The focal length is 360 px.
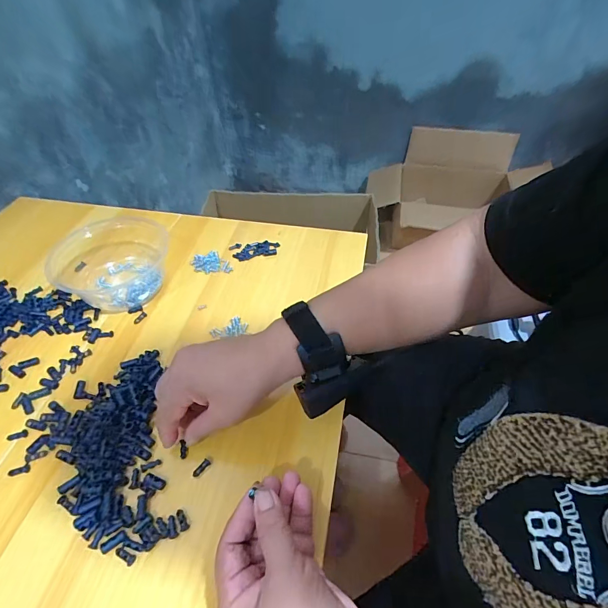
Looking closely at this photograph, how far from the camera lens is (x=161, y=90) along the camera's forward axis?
1.01 meters

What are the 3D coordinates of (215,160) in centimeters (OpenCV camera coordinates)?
(-32.3, -52.5, 132.1)

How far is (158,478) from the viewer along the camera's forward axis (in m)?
0.31

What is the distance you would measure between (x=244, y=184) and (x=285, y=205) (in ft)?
1.76

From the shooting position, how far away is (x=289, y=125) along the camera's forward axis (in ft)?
4.31

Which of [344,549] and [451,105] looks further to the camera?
[451,105]

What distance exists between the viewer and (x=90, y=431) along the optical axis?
0.33m

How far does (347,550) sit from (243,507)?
1.810 ft

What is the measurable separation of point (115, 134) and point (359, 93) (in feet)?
2.50

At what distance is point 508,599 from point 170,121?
47.72 inches

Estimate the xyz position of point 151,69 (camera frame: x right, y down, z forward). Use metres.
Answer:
(-0.403, -0.619, 0.953)

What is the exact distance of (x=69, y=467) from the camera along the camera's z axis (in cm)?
31.6

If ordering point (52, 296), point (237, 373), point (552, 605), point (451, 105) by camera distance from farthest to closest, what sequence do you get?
point (451, 105), point (52, 296), point (237, 373), point (552, 605)

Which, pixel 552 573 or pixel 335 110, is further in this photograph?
pixel 335 110

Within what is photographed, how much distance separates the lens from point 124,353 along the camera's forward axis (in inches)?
15.83

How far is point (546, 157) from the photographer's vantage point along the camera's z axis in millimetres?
1237

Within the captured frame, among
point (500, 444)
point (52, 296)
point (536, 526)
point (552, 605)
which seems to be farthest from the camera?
point (52, 296)

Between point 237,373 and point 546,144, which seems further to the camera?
point 546,144

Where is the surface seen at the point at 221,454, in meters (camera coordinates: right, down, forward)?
(-0.074, 0.135, 0.324)

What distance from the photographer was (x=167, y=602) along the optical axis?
0.855 feet

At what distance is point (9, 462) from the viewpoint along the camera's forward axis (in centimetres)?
32.4

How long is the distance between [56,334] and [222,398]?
266 mm

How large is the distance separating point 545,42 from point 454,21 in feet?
0.98
